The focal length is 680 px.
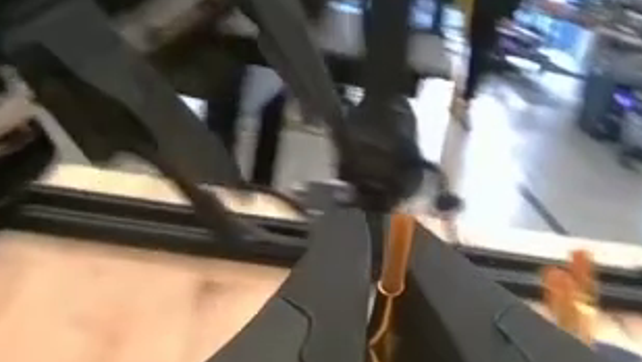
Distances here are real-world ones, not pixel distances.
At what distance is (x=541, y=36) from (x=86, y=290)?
5204 mm

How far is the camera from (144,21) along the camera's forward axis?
0.684 ft

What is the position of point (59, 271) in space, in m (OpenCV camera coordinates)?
(-0.230, 0.079, 0.594)

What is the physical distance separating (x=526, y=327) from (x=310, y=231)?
2.107ft

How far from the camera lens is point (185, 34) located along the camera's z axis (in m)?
0.214

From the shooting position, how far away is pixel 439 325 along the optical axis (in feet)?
0.244

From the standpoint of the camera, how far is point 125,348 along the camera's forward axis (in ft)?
1.679

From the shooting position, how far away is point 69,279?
0.582 metres

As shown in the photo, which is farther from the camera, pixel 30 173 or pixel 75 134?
pixel 30 173

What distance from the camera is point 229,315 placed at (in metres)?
0.578

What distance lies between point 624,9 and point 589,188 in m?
1.703

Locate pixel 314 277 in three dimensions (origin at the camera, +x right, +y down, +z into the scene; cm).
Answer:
(-0.1, 1.1, 8.1)

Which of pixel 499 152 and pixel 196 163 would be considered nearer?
pixel 196 163

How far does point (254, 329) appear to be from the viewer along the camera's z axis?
0.226 feet

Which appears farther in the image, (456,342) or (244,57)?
(244,57)

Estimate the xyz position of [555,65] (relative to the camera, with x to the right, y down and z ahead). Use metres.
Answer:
(1.845, -0.910, 5.248)

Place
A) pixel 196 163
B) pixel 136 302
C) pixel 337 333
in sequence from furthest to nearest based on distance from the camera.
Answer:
pixel 136 302 > pixel 196 163 > pixel 337 333

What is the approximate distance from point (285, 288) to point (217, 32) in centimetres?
15.7

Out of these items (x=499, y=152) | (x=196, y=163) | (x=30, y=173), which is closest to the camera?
(x=196, y=163)

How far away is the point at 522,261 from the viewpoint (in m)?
0.747

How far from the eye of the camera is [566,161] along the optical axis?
14.831 feet

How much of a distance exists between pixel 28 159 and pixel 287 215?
0.552 m

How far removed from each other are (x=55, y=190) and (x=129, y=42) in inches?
21.03
